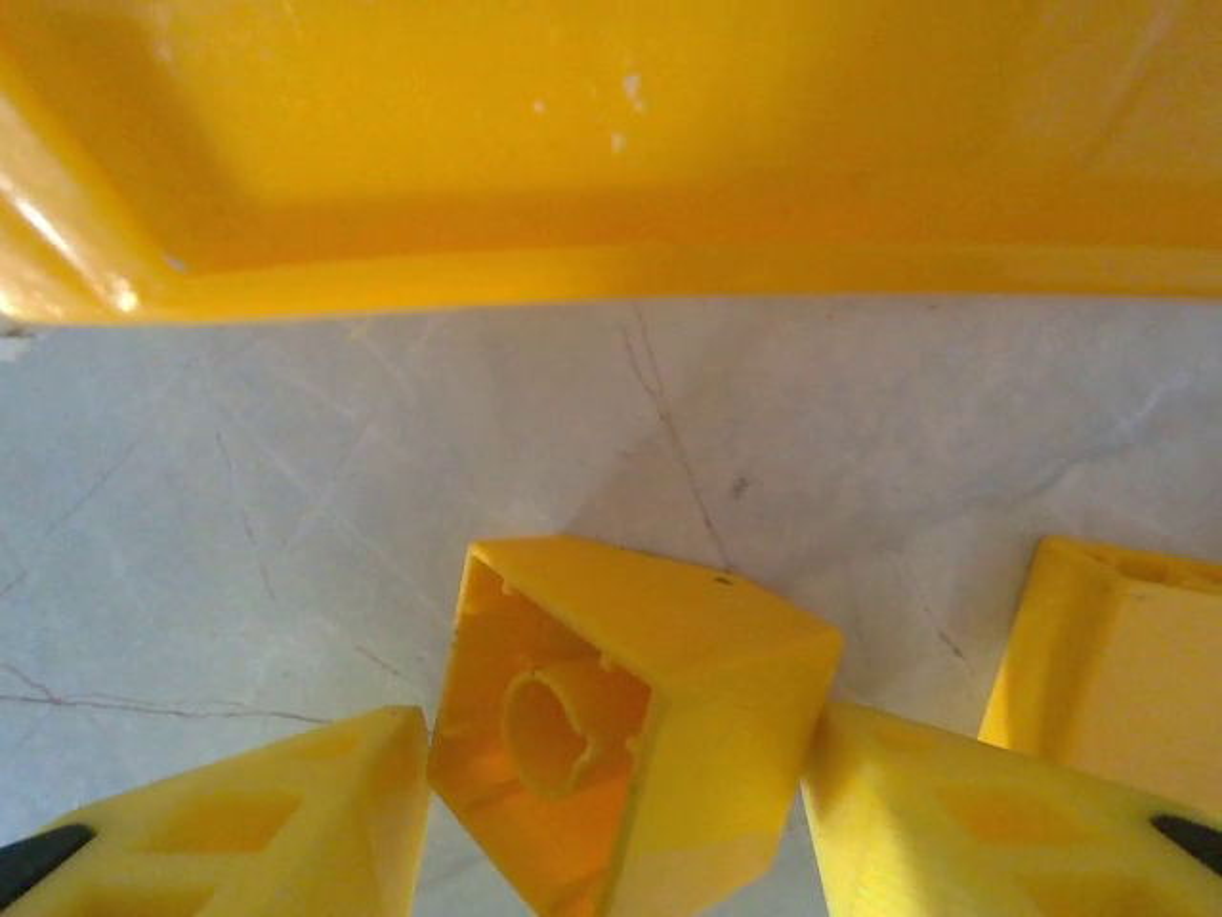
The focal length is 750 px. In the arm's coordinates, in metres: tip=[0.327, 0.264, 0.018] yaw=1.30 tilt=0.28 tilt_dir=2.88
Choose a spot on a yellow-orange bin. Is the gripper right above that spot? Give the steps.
Yellow-orange bin: at (573, 191)
Going straight down, the gripper lands at: (614, 744)
Error right in the image ≈ -0.004 m
Error up in the image ≈ 0.065 m
Image right, in the arm's axes = (cos(yaw), sin(yaw)) = (cos(1.30), sin(1.30)) = (0.267, 0.964)
Image up, in the arm's axes = (-sin(yaw), cos(yaw)) = (-0.964, 0.267)
Move = error right × image right + error up × image up = -0.004 × (0.267, 0.964) + 0.065 × (-0.964, 0.267) = (-0.064, 0.013) m
Goal = tip + move = (0.327, 0.264) + (-0.064, 0.013) = (0.263, 0.277) m
Length of the move = √((-0.064)² + 0.013²) = 0.065 m
Lined up (within 0.02 m)? 0.065 ≥ 0.02, so no
